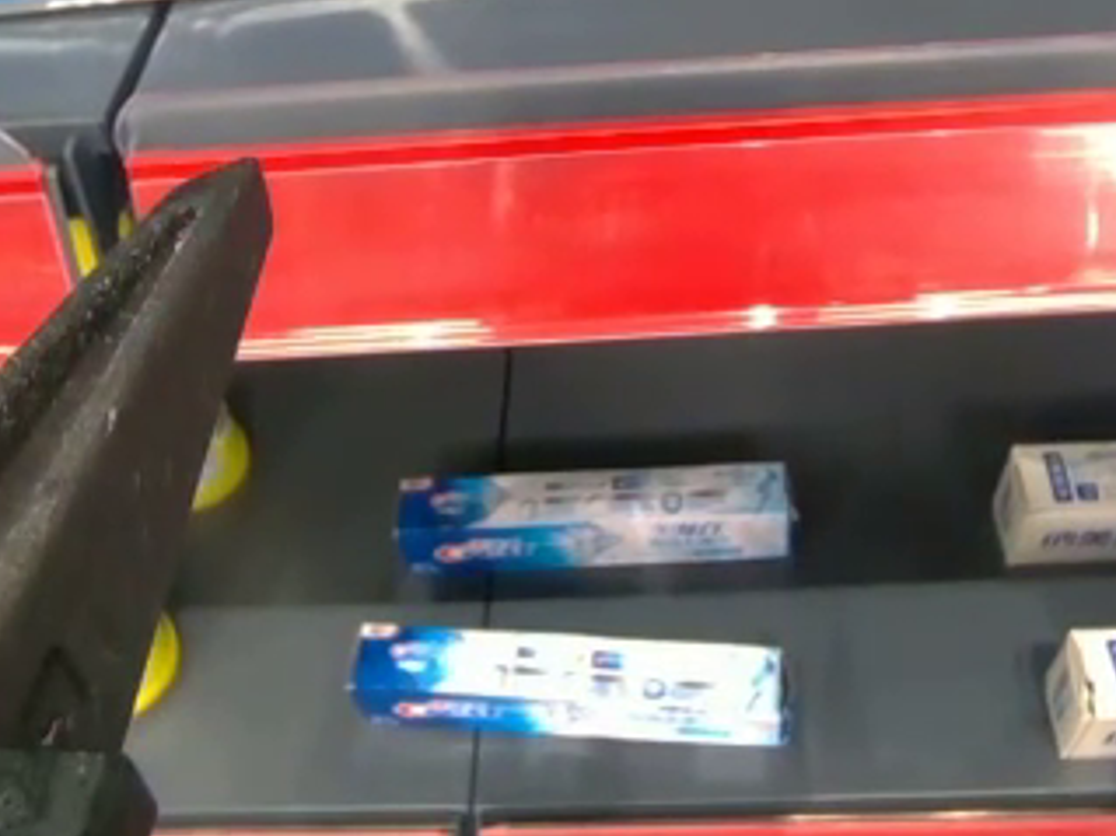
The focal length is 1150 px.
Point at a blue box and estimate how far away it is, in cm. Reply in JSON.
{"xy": [578, 519], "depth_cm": 60.2}
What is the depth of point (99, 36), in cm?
23.1
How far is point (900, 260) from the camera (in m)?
0.21
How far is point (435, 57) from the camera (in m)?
0.22
